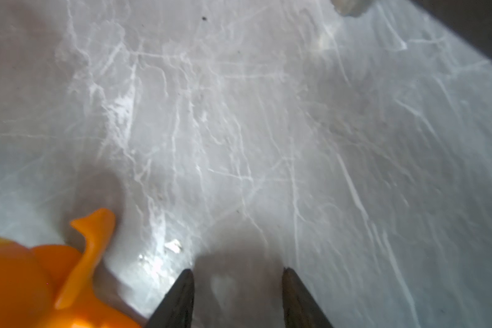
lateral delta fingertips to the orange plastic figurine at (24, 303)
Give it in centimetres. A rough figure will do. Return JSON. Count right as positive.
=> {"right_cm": -7}
